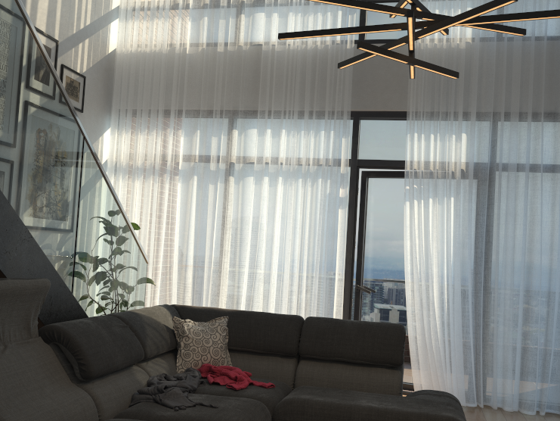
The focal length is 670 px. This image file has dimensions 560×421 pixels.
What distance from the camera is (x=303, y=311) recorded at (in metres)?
5.89

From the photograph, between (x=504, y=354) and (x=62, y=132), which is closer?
(x=62, y=132)

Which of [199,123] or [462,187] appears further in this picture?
[199,123]

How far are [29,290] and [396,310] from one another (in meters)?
3.95

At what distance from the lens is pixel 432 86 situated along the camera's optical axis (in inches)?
233

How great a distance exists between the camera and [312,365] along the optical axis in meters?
4.20

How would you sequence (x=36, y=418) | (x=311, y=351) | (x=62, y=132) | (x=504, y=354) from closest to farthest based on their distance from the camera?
(x=36, y=418) → (x=62, y=132) → (x=311, y=351) → (x=504, y=354)

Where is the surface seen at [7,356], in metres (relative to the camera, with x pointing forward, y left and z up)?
(2.74, 1.14, -0.61)

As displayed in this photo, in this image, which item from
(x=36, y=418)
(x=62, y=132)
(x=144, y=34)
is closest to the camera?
(x=36, y=418)

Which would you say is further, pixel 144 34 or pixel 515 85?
pixel 144 34

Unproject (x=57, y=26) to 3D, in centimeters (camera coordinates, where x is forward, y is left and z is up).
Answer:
(551, 186, 154)

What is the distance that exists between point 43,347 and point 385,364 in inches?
81.7

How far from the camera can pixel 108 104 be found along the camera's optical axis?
6.49 meters

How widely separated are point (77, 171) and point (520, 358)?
387 cm

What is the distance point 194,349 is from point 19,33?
2.08 metres

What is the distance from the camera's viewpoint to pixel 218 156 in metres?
6.30

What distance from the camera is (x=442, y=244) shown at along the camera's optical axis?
5663 millimetres

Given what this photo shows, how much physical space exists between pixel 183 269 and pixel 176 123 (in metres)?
1.36

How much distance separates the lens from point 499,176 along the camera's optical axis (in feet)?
18.5

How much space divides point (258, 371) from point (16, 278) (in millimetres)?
1826

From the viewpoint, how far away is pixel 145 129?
20.7ft

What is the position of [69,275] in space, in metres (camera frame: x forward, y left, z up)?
(3.64, 1.16, -0.36)

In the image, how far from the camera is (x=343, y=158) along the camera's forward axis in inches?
234
